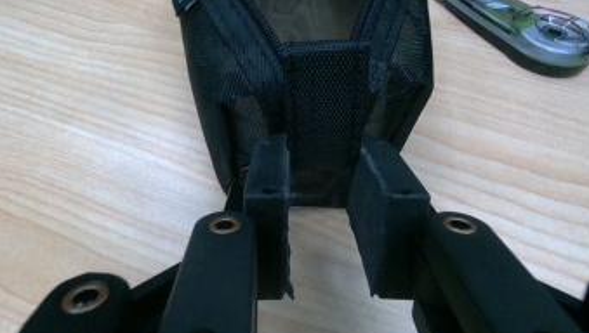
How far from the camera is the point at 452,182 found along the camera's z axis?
0.163 metres

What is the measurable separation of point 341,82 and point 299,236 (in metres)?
0.074

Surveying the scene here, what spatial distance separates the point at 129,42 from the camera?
20.3cm

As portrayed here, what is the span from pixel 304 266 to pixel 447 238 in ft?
0.244

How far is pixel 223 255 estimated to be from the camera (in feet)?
0.207

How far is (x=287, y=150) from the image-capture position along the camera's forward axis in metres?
0.091

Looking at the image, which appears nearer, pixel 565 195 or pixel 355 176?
pixel 355 176

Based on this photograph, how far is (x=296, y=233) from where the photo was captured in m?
0.143

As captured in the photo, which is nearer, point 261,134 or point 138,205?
point 261,134

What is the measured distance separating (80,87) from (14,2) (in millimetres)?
98

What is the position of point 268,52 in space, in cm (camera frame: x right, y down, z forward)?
(-0.6, -2.8, 9.2)

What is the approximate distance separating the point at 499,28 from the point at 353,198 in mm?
184

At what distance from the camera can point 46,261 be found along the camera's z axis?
12.8cm

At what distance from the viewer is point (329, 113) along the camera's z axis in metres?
0.088

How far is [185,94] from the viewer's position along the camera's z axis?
0.596 feet

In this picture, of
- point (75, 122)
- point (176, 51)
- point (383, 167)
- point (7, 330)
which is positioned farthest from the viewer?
point (176, 51)

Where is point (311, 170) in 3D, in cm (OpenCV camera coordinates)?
(0.4, 0.1, 9.7)

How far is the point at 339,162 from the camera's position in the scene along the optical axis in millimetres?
94

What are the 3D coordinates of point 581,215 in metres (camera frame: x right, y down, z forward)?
(0.117, 0.020, 0.158)

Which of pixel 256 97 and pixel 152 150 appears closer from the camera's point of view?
pixel 256 97

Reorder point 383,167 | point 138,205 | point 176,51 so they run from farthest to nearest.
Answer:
1. point 176,51
2. point 138,205
3. point 383,167

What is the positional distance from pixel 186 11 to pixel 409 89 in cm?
6.6

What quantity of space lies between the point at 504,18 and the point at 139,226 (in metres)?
0.227
